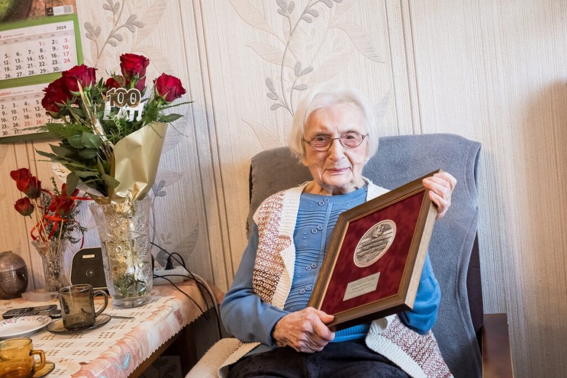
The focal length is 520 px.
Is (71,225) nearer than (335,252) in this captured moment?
No

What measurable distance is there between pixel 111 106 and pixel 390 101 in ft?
2.79

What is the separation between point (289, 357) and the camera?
48.1 inches

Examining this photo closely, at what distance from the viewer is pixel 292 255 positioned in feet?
4.37

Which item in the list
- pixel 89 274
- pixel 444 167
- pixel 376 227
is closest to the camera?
pixel 376 227

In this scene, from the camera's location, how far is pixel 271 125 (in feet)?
5.73

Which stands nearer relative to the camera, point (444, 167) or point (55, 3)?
point (444, 167)

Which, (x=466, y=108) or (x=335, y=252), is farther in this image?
(x=466, y=108)

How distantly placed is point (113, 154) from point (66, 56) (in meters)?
0.62

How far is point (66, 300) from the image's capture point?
4.23 ft

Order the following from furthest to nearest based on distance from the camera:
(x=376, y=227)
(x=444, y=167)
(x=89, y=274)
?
1. (x=89, y=274)
2. (x=444, y=167)
3. (x=376, y=227)

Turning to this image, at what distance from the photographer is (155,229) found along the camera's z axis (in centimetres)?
188

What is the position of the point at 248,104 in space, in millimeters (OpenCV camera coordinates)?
(-117, -285, 1753)

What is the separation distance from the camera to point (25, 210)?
70.1 inches

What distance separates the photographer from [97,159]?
58.9 inches

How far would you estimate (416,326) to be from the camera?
4.13 ft

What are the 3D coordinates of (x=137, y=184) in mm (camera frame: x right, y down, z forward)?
(-432, -15, 1531)

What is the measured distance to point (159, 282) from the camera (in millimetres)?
1736

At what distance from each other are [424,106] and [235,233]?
30.2 inches

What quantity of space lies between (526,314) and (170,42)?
4.83ft

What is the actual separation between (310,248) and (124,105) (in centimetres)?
67

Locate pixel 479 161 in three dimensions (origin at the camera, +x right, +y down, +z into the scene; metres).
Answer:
(0.59, -0.08, 1.57)

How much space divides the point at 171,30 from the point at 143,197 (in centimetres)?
62
